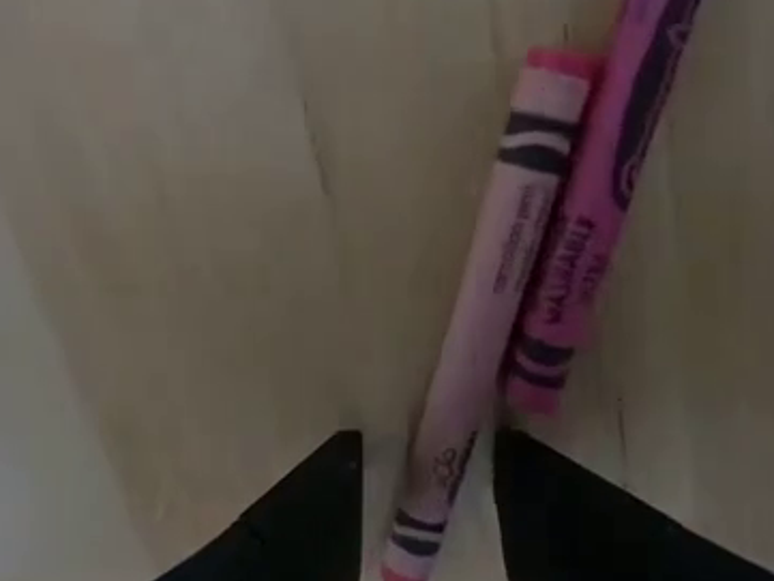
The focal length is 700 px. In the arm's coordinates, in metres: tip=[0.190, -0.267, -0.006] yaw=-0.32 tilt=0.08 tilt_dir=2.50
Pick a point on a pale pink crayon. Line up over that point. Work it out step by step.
Pale pink crayon: at (477, 341)
Where the gripper would land: (442, 467)
Gap right in the picture ≈ 0.005 m
Gap up in the picture ≈ 0.021 m
Picture right, in the arm's axes = (cos(yaw), sin(yaw)) = (cos(-0.32), sin(-0.32)) = (0.949, -0.315)
Picture up, in the arm's axes = (-sin(yaw), cos(yaw)) = (0.315, 0.949)
Move = gap right × picture right + gap up × picture up = 0.005 × (0.949, -0.315) + 0.021 × (0.315, 0.949) = (0.011, 0.018) m
Goal = tip + move = (0.190, -0.267) + (0.011, 0.018) = (0.201, -0.249) m
Distance to move = √(0.011² + 0.018²) = 0.021 m
Lined up already (within 0.02 m)? 0.021 ≥ 0.02, so no
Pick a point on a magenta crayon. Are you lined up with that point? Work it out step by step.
Magenta crayon: at (603, 191)
Where the gripper would land: (442, 467)
Gap right in the picture ≈ 0.020 m
Gap up in the picture ≈ 0.044 m
Picture right, in the arm's axes = (cos(yaw), sin(yaw)) = (cos(-0.32), sin(-0.32)) = (0.949, -0.315)
Picture up, in the arm's axes = (-sin(yaw), cos(yaw)) = (0.315, 0.949)
Move = gap right × picture right + gap up × picture up = 0.020 × (0.949, -0.315) + 0.044 × (0.315, 0.949) = (0.033, 0.035) m
Goal = tip + move = (0.190, -0.267) + (0.033, 0.035) = (0.223, -0.232) m
Distance to move = √(0.033² + 0.035²) = 0.048 m
Lined up (within 0.02 m)? 0.048 ≥ 0.02, so no
